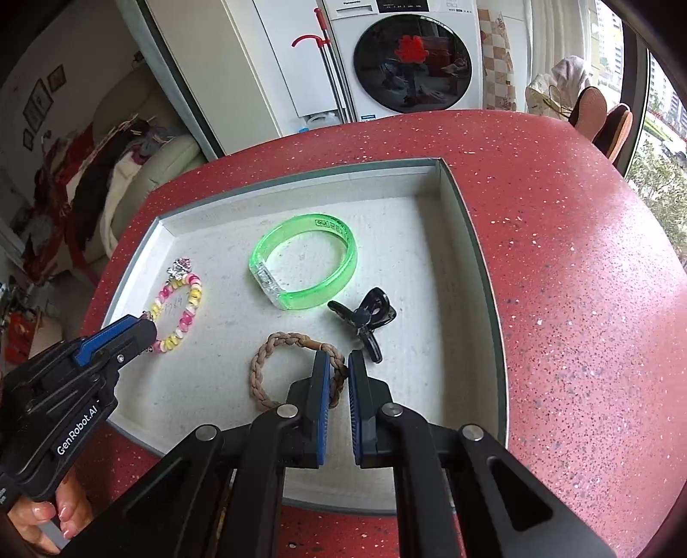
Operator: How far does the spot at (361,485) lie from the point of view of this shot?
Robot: 4.1 inches
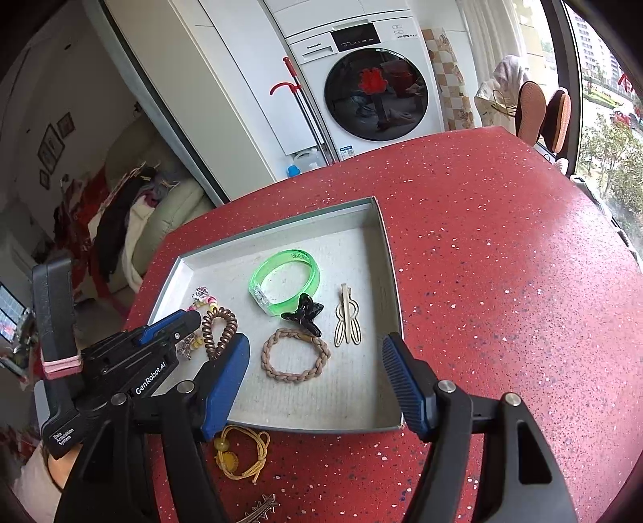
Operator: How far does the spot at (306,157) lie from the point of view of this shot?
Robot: 49.0 inches
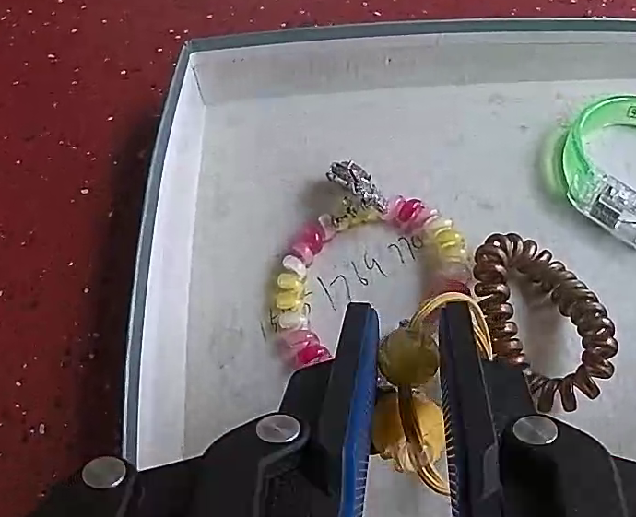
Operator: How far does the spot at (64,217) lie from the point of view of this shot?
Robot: 8.8 inches
